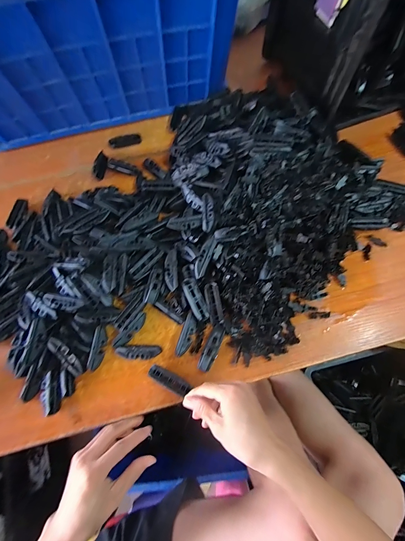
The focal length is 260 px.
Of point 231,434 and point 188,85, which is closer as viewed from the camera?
point 231,434

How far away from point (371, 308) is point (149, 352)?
1.237 feet

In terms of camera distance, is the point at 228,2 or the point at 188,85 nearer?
the point at 228,2

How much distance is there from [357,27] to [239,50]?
42.1cm

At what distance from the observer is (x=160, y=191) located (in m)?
0.50

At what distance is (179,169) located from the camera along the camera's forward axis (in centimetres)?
50.1

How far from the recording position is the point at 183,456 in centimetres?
79.4

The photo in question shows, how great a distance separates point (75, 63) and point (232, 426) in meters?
0.64

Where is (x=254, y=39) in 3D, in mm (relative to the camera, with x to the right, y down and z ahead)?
(151, -672, 749)

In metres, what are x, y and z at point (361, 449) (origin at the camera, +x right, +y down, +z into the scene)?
(0.269, 0.303, 0.435)

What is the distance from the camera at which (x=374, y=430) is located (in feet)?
2.29

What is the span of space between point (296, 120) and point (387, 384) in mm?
786

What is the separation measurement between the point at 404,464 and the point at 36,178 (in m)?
1.16

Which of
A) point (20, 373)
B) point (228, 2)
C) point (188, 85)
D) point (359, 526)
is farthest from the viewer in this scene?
point (188, 85)

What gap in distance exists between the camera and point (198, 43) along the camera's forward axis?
0.49 m

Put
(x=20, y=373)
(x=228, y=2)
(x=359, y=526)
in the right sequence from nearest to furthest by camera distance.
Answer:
1. (x=359, y=526)
2. (x=20, y=373)
3. (x=228, y=2)

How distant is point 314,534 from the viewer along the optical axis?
0.27 meters

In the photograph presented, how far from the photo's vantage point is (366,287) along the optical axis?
1.472 feet

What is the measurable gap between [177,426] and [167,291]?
0.58 m

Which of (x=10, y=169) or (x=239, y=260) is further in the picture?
(x=10, y=169)

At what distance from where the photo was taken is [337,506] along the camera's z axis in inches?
10.57

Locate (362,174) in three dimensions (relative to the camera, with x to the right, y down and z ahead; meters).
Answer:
(0.300, -0.180, 0.482)

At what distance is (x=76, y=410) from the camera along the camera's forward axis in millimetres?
390
